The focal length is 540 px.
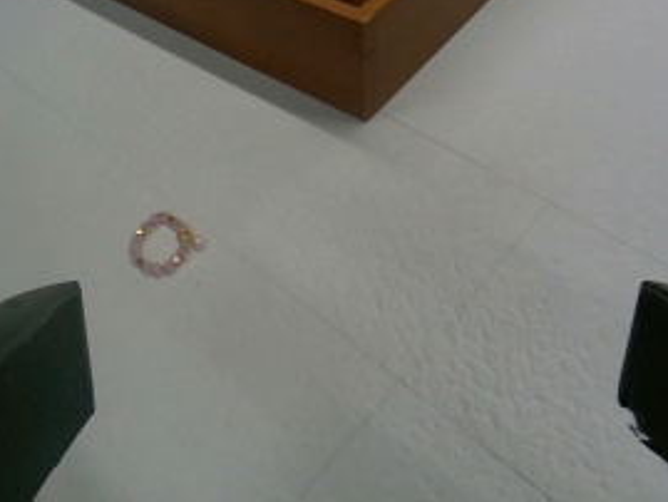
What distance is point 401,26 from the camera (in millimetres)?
221

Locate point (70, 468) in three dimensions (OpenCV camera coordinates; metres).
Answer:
(-0.088, 0.073, 0.173)

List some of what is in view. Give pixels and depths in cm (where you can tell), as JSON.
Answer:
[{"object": "tray", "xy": [363, 45], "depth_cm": 20.8}, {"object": "ring", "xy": [162, 244]}]

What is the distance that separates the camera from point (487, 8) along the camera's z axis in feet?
0.906

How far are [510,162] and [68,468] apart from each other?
0.200m

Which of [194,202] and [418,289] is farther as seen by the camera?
[194,202]

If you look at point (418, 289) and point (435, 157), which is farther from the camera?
point (435, 157)

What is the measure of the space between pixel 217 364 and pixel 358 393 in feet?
0.168

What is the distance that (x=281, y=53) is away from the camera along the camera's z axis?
0.797ft

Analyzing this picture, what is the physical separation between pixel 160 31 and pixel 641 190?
246 mm

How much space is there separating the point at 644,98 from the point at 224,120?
183 millimetres

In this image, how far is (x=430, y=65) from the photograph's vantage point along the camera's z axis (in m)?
0.258

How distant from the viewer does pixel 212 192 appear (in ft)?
0.752

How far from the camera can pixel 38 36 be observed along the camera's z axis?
0.299 m

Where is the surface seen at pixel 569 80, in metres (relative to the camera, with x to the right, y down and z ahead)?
(0.104, -0.075, 0.246)

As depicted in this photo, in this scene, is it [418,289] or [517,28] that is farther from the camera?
[517,28]

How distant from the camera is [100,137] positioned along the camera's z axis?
0.829ft

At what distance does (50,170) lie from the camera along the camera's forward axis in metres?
0.244
